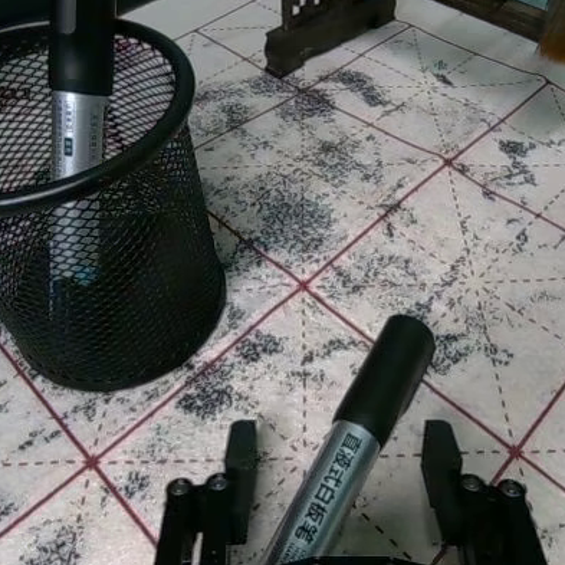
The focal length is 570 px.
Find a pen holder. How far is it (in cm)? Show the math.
Pixel: (131, 295)
Endpoints: (12, 29), (66, 385)
Apparent size = √((66 − 12)² + (385 − 29)²) = 360 px
Actual size ≈ 12.0 cm
Depth = focal length × actual size ÷ apparent size = 570 × 12.0 ÷ 360 = 19.0 cm
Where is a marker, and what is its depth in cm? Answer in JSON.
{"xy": [352, 426], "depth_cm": 17.9}
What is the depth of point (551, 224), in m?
0.252
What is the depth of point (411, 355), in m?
0.196
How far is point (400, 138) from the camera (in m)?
0.292
